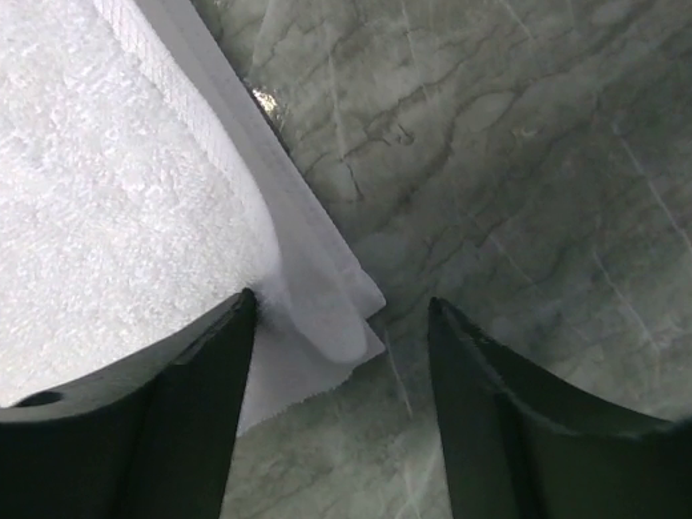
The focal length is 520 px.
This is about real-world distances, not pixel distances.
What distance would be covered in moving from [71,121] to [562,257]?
0.14m

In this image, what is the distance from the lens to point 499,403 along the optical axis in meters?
0.08

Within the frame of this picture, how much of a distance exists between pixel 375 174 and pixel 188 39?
0.06 meters

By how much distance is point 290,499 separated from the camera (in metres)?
0.18

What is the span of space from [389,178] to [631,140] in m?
0.07

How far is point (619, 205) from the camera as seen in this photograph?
141 millimetres

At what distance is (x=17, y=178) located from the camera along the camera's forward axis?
0.15 metres

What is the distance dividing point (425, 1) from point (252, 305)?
0.308 feet

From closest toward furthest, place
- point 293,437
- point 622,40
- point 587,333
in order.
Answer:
point 622,40 < point 587,333 < point 293,437

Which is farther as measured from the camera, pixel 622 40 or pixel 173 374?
pixel 622 40

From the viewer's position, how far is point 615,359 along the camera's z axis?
155 mm

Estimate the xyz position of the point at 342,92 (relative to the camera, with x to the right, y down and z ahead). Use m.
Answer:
(-0.001, -0.045, 0.140)

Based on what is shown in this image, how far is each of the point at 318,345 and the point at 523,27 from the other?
10.5 cm

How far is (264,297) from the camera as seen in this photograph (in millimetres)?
153

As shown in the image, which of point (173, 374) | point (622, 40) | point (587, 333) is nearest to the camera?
point (173, 374)

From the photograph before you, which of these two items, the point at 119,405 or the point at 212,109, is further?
the point at 212,109

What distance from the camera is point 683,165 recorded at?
0.448 feet

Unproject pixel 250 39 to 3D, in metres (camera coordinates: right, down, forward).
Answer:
(-0.025, -0.059, 0.138)

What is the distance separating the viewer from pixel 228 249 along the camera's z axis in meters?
0.15

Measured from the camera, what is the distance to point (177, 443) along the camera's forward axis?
93 millimetres

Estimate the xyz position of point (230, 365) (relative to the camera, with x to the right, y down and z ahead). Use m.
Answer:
(-0.028, 0.025, 0.127)

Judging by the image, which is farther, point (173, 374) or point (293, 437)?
point (293, 437)

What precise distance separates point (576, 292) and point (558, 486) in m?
0.11
